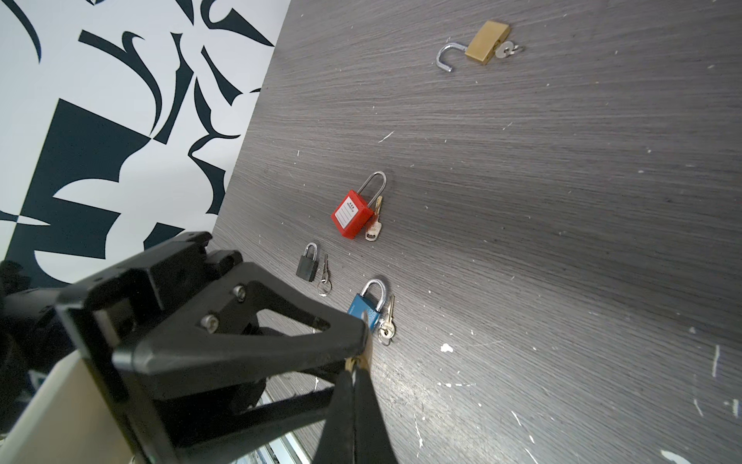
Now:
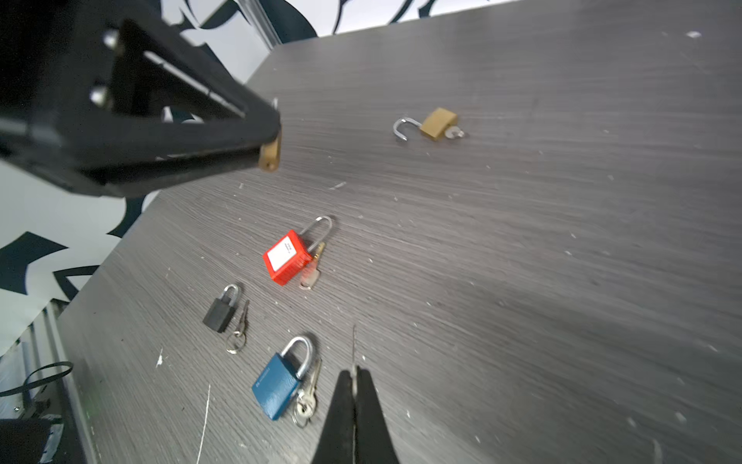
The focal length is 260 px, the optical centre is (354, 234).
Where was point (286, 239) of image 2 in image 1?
[348, 199]
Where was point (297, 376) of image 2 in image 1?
[376, 309]
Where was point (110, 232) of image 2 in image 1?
[208, 211]
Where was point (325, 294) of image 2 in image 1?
[389, 242]
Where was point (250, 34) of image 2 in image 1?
out of view
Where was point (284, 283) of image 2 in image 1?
[353, 237]
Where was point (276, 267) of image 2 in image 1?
[344, 224]
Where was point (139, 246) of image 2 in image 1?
[233, 220]
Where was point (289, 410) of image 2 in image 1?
[375, 334]
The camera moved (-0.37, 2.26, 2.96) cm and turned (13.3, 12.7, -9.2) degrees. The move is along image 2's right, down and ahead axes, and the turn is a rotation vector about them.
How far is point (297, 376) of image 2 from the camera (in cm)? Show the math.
Same point in image 1: (376, 309)
Lens distortion: small, but non-square pixels can throw off triangulation
Estimated depth ≈ 22.4 cm
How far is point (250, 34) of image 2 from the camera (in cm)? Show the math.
Same point in image 1: out of view, so can't triangulate
Estimated depth ≈ 67.4 cm
